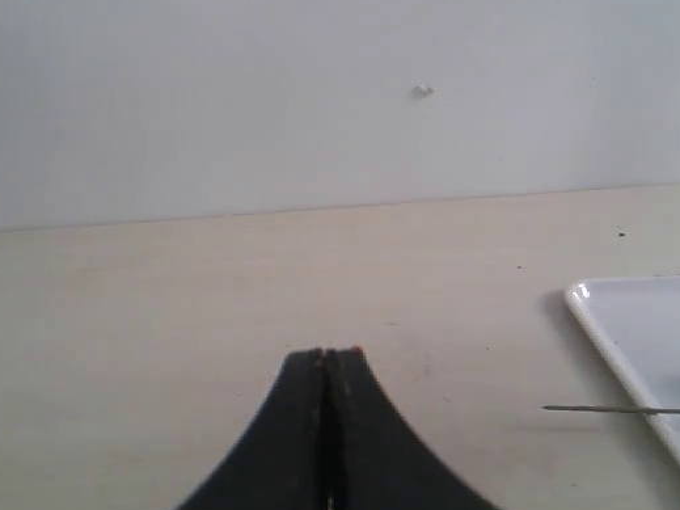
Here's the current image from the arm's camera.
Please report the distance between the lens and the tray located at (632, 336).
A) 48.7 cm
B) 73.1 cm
A) 48.7 cm
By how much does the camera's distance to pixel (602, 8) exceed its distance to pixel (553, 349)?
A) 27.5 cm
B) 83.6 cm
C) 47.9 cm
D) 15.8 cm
D) 15.8 cm
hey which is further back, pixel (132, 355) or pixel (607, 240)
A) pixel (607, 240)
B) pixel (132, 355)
A) pixel (607, 240)
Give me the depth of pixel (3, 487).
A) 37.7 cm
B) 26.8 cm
A) 37.7 cm
